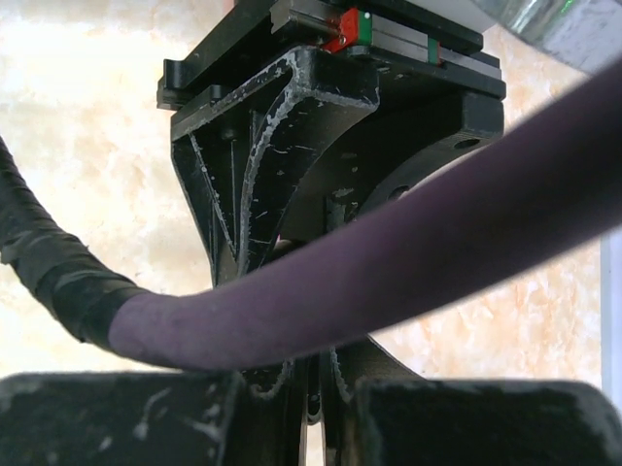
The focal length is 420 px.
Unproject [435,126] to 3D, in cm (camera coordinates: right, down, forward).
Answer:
(3.7, -3.1, 12.2)

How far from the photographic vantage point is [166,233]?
385mm

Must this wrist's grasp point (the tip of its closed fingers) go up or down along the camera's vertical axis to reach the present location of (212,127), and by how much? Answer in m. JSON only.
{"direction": "up", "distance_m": 0.056}

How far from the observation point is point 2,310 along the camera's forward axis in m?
0.35

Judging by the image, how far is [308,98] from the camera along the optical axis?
9.0cm

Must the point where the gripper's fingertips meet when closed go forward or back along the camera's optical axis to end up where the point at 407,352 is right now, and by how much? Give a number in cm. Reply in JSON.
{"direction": "forward", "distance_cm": 29.0}

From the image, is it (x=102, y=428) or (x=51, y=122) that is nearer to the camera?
(x=102, y=428)

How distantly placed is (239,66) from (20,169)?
320 mm

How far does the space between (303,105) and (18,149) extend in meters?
0.36

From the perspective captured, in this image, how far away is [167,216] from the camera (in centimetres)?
38.5

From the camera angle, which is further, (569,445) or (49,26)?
(49,26)

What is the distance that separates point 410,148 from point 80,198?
13.07 inches

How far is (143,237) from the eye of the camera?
1.247 ft

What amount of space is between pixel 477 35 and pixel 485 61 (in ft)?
0.03

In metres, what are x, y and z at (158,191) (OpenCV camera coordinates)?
(-0.136, -0.037, 0.383)

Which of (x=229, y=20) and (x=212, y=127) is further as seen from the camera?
(x=212, y=127)

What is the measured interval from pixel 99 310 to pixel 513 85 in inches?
20.40

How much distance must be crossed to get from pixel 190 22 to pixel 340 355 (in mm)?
394

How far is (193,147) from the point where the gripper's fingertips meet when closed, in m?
0.07

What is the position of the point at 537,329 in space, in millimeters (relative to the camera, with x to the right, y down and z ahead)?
(265, 113, 477)

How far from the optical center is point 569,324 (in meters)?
0.49

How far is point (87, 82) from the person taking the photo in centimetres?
37.0

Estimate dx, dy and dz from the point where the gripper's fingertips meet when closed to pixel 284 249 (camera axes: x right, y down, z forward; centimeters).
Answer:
(-1.2, -1.5, 0.9)

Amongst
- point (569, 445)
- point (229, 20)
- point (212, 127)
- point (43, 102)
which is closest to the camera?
point (569, 445)

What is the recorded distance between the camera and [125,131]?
0.38 metres

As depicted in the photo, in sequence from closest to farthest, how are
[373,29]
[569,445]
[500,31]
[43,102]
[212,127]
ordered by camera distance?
[569,445] < [373,29] < [212,127] < [43,102] < [500,31]

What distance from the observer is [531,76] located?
478 millimetres
